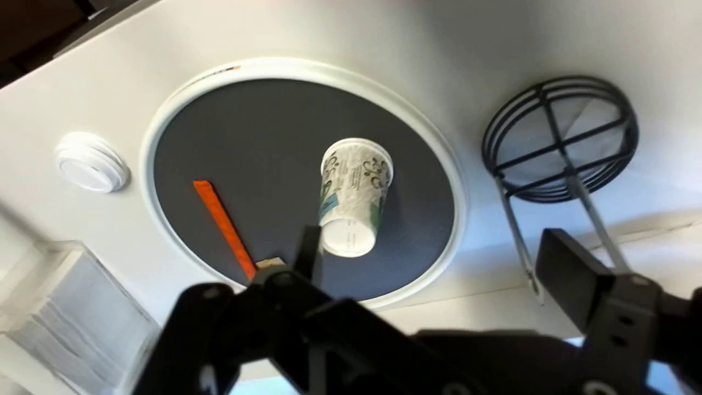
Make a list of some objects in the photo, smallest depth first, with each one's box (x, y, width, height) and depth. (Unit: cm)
1. paper cup: [319, 138, 74, 119], 44.6 cm
2. black wire holder: [482, 76, 157, 227], 46.7 cm
3. round gray tray: [154, 80, 300, 220], 50.3 cm
4. white plastic lid: [54, 132, 75, 61], 53.8 cm
5. orange stick: [193, 180, 63, 100], 55.8 cm

